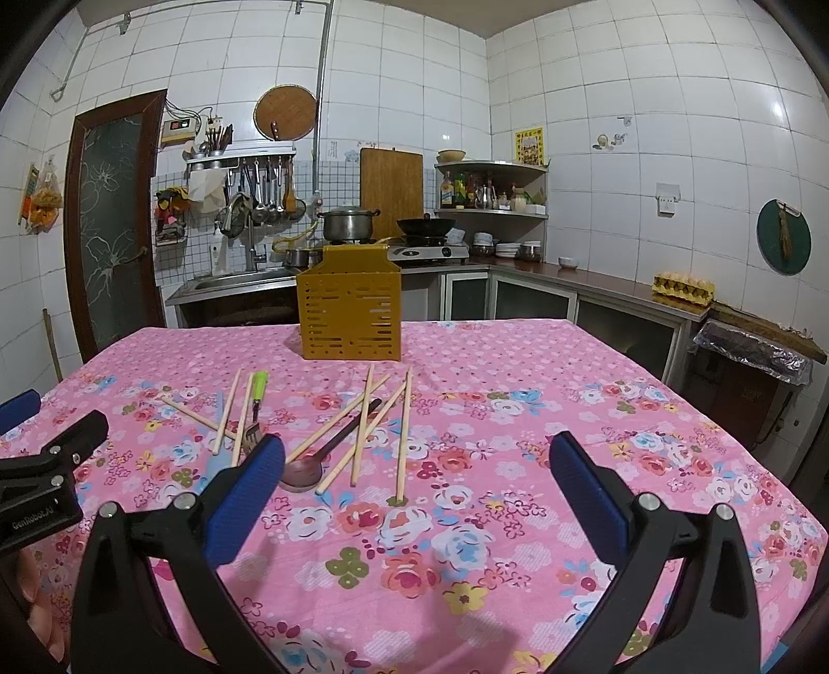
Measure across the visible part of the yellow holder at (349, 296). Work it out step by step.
True size ≈ 14.9 cm
Opposite edges: (298, 302), (400, 302)
Size in the image = 400 - 298 = 102 px
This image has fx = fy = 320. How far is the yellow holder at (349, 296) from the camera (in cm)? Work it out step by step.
Depth = focal length × true size / size in the image = 320 × 14.9 / 102 = 46.7 cm
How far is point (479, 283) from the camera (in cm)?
163.0
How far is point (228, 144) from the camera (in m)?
1.21
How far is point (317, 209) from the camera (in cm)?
155.1
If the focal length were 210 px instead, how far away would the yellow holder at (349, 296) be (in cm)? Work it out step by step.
Depth = focal length × true size / size in the image = 210 × 14.9 / 102 = 30.7 cm
